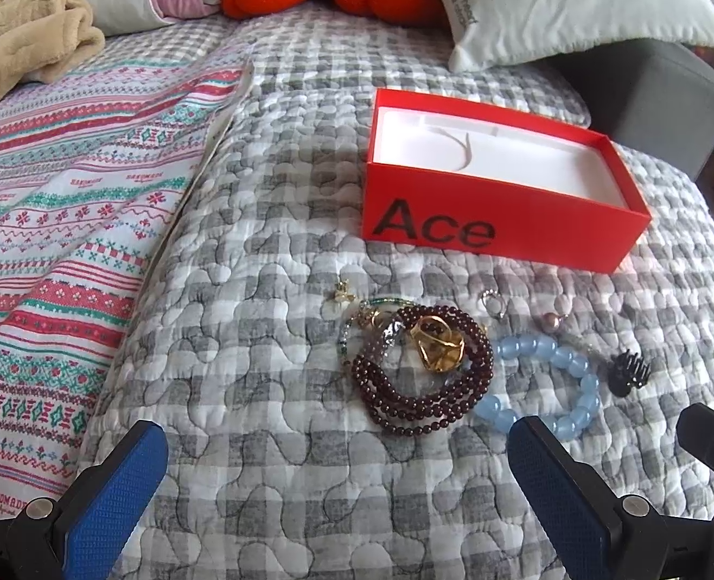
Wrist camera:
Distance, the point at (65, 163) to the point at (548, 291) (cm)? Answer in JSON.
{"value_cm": 49.6}
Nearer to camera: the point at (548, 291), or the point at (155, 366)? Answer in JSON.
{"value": "point at (155, 366)"}
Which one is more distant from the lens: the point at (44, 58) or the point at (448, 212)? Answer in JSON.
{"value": "point at (44, 58)"}
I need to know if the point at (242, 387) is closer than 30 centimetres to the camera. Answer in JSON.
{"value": true}
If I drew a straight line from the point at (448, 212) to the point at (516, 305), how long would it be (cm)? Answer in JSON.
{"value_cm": 6.7}
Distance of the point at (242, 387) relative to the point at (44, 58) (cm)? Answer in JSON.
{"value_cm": 65.3}
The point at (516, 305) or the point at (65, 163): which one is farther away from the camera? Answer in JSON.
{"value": "point at (65, 163)"}
